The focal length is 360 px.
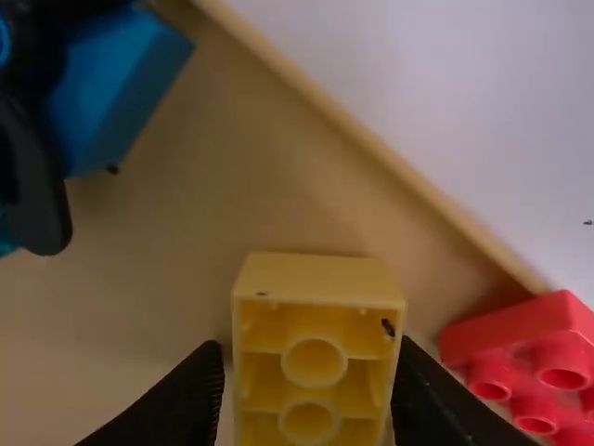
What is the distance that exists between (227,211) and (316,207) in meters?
0.021

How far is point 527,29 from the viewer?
7.4cm

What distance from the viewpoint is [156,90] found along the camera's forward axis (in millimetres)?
73

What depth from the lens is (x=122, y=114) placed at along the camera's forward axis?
0.068 m

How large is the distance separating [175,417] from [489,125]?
87 mm

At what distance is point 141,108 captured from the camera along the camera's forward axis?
73 mm

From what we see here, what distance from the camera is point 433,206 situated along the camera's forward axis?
86 mm

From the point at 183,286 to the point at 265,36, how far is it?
0.063 metres

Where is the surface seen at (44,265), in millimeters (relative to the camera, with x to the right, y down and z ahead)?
(-68, 10, 94)

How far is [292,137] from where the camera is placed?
81 mm

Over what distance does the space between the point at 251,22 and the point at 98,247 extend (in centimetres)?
6.5

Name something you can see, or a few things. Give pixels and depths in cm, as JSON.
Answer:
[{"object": "yellow block", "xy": [316, 278], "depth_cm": 7.7}]

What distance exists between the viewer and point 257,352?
2.83 inches

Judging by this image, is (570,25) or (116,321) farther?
(116,321)

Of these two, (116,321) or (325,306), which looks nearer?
(325,306)

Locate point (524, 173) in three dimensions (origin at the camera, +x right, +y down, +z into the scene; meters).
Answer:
(0.052, -0.013, 0.085)

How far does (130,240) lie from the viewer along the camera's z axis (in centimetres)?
9.0

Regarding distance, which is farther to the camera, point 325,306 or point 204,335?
point 204,335
